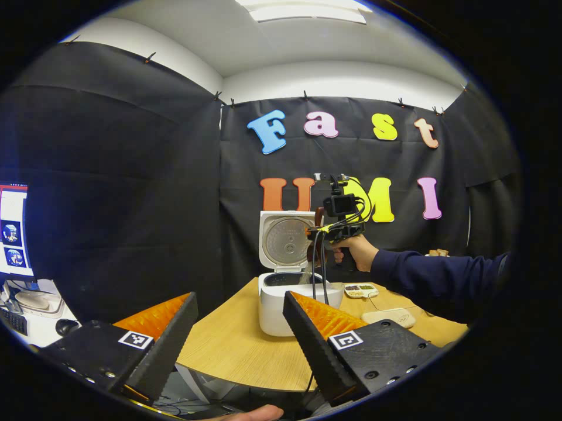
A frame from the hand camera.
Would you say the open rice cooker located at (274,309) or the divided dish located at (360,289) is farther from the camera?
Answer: The divided dish.
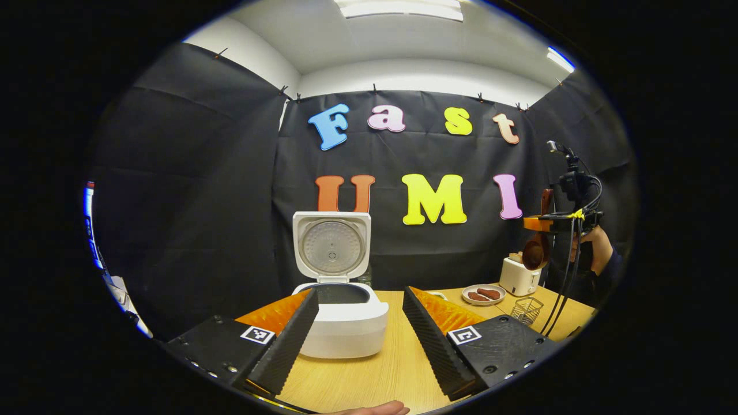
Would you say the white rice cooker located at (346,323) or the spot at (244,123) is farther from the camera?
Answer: The spot at (244,123).
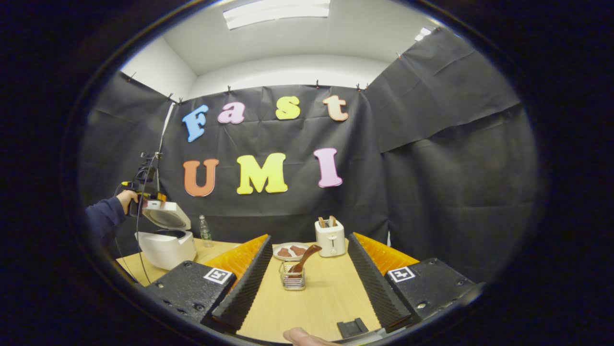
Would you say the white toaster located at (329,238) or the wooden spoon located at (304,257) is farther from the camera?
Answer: The white toaster.
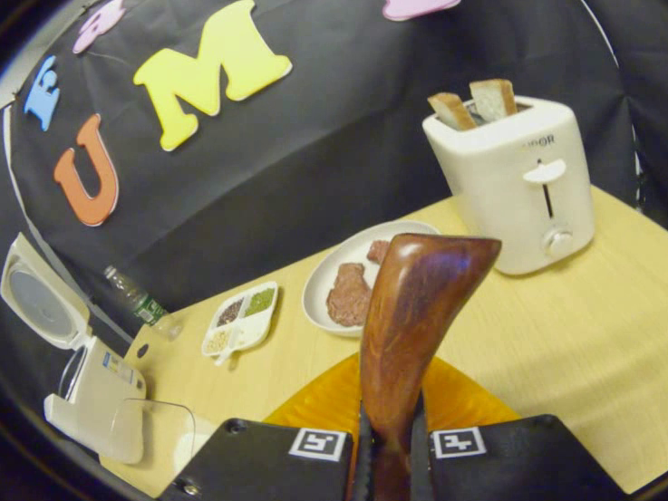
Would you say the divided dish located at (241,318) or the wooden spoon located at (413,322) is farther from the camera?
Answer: The divided dish.
